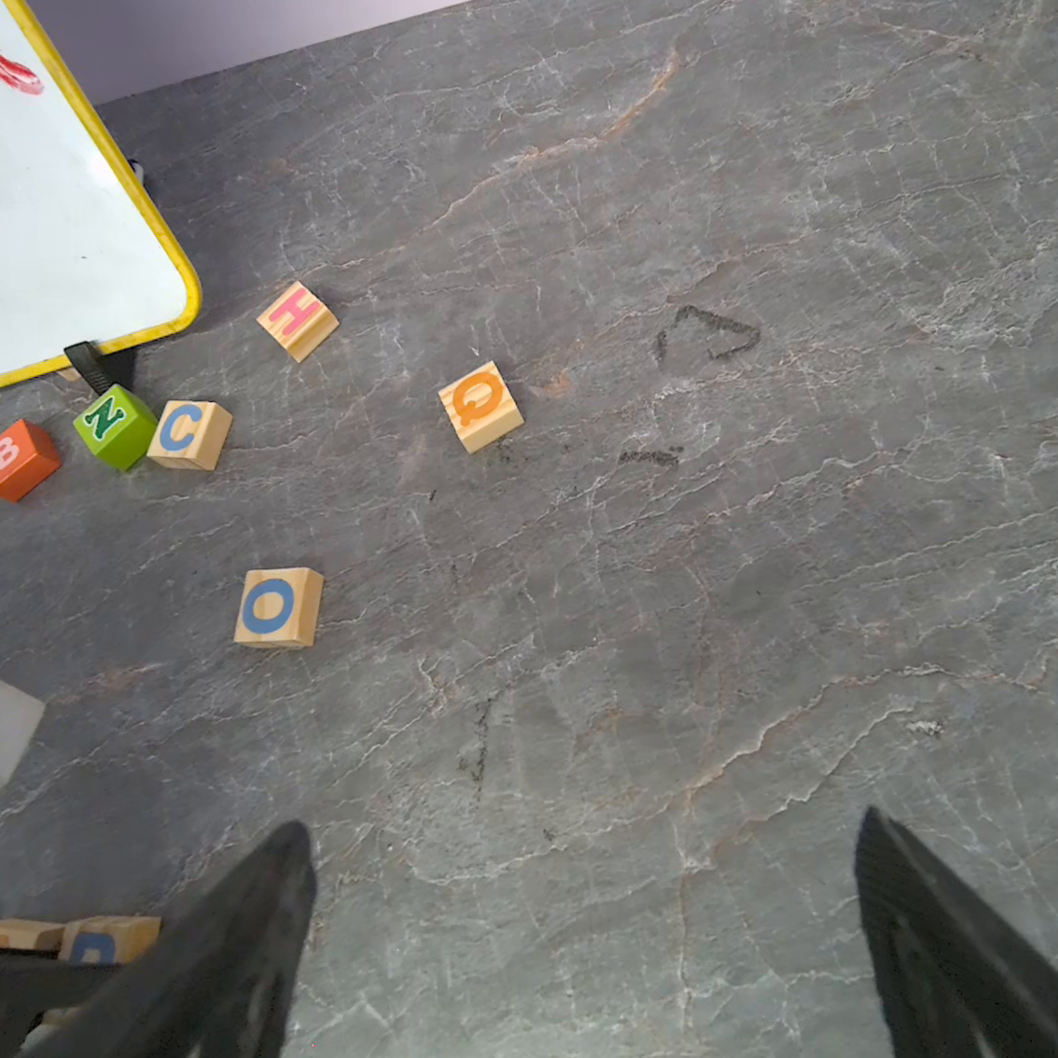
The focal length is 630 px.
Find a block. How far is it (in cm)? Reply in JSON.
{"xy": [480, 404], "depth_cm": 29.4}
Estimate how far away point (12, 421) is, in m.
0.362
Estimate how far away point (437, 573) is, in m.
0.281
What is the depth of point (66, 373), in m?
0.358
